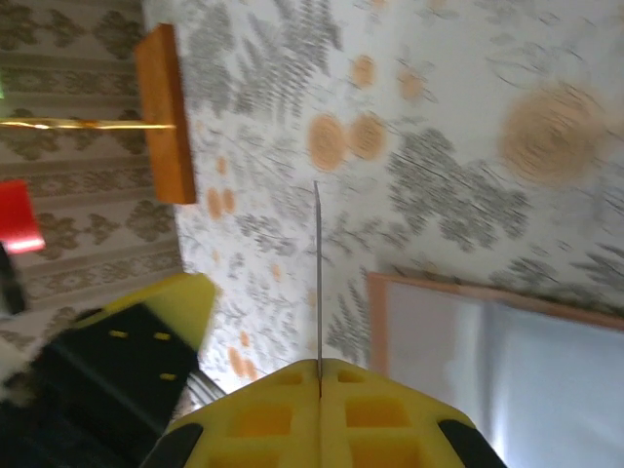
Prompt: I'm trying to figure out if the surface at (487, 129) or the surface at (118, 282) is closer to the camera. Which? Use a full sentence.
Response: Weighing the surface at (487, 129) against the surface at (118, 282) for camera distance, the nearer is the surface at (487, 129).

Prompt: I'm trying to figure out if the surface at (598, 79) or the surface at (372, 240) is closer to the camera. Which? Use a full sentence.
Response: Weighing the surface at (598, 79) against the surface at (372, 240) for camera distance, the nearer is the surface at (598, 79).

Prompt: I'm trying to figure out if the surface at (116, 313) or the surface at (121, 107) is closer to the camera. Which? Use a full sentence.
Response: Weighing the surface at (116, 313) against the surface at (121, 107) for camera distance, the nearer is the surface at (116, 313).

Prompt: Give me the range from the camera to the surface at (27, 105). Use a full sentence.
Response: The depth at the surface at (27, 105) is 50.9 cm.

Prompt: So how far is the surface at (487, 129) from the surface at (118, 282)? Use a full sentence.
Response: In the real scene, the surface at (487, 129) and the surface at (118, 282) are separated by 58.8 cm, point to point.

